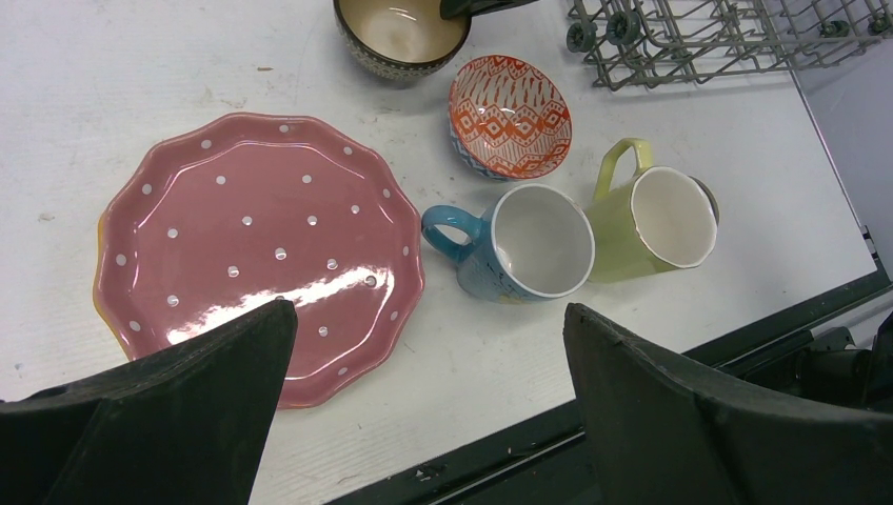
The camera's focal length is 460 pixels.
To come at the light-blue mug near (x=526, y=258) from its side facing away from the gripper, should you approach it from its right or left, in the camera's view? right
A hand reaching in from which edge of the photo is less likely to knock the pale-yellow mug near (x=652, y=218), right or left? left
